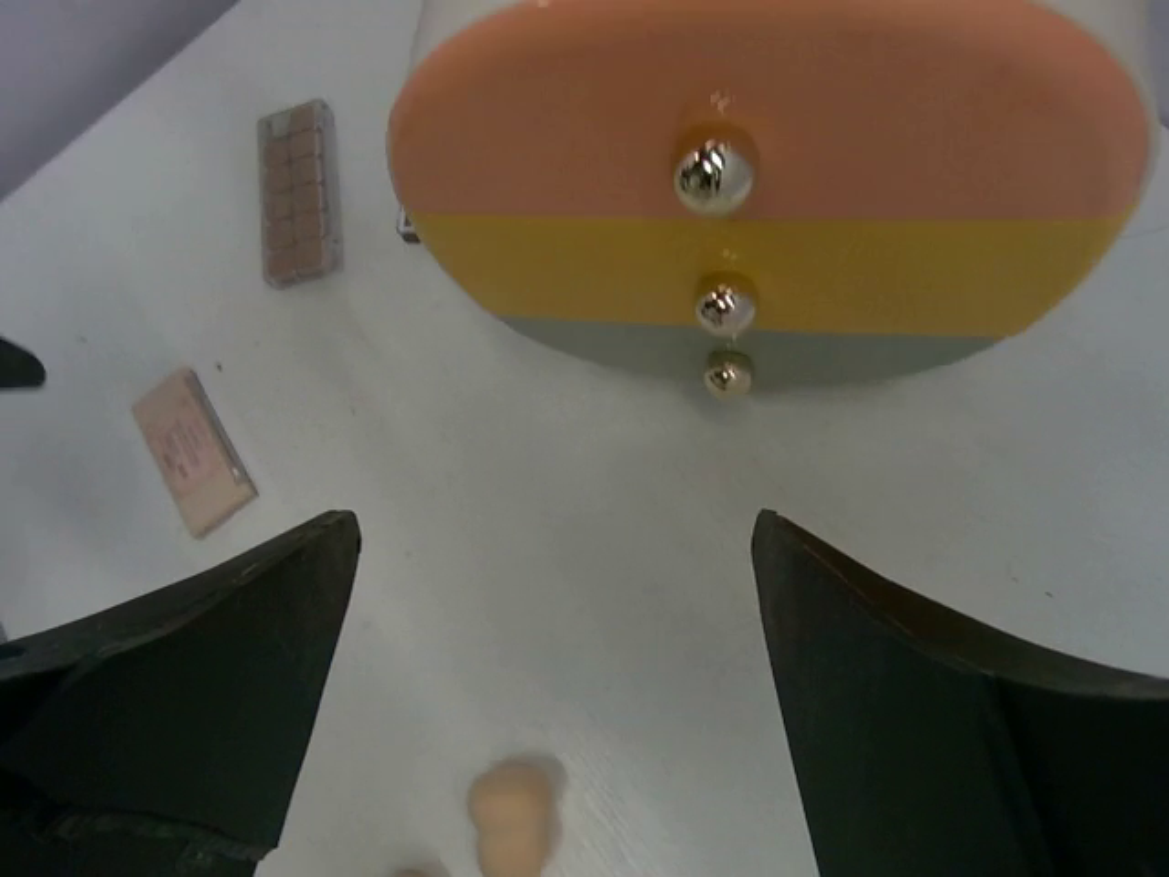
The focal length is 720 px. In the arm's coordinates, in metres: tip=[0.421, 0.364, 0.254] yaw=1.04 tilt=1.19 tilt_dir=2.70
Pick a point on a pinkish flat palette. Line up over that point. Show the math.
Pinkish flat palette: at (192, 452)
Spot straight below the gripper: (667, 611)
Error right in the image ≈ -0.290 m
Error up in the image ≈ 0.097 m
Image right, in the arm's axes = (cos(yaw), sin(yaw)) = (cos(1.04), sin(1.04)) = (0.506, 0.862)
Image up, in the arm's axes = (-sin(yaw), cos(yaw)) = (-0.862, 0.506)
Move = error right · image right + error up · image up = -0.290 · (0.506, 0.862) + 0.097 · (-0.862, 0.506) = (-0.230, -0.201) m
New position = tip + move = (0.421, 0.364) + (-0.230, -0.201) = (0.191, 0.163) m
Length of the move = √((-0.230)² + (-0.201)²) = 0.305 m
Lined up already (within 0.02 m)? 0.305 ≥ 0.02, so no
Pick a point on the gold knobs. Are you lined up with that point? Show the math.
Gold knobs: at (715, 174)
Spot straight below the gripper: (667, 611)
Error right in the image ≈ 0.036 m
Error up in the image ≈ 0.091 m
Image right, in the arm's axes = (cos(yaw), sin(yaw)) = (cos(1.04), sin(1.04)) = (0.506, 0.862)
Image up, in the arm's axes = (-sin(yaw), cos(yaw)) = (-0.862, 0.506)
Move = error right · image right + error up · image up = 0.036 · (0.506, 0.862) + 0.091 · (-0.862, 0.506) = (-0.060, 0.077) m
New position = tip + move = (0.421, 0.364) + (-0.060, 0.077) = (0.361, 0.441) m
Length of the move = √((-0.060)² + 0.077²) = 0.098 m
Lined up (within 0.02 m)? 0.098 ≥ 0.02, so no
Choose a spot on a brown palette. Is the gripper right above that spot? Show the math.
Brown palette: at (298, 192)
Spot straight below the gripper: (667, 611)
Error right in the image ≈ -0.232 m
Error up in the image ≈ 0.266 m
Image right, in the arm's axes = (cos(yaw), sin(yaw)) = (cos(1.04), sin(1.04)) = (0.506, 0.862)
Image up, in the arm's axes = (-sin(yaw), cos(yaw)) = (-0.862, 0.506)
Move = error right · image right + error up · image up = -0.232 · (0.506, 0.862) + 0.266 · (-0.862, 0.506) = (-0.347, -0.065) m
New position = tip + move = (0.421, 0.364) + (-0.347, -0.065) = (0.074, 0.299) m
Length of the move = √((-0.347)² + (-0.065)²) = 0.353 m
Lined up (within 0.02 m)? 0.353 ≥ 0.02, so no
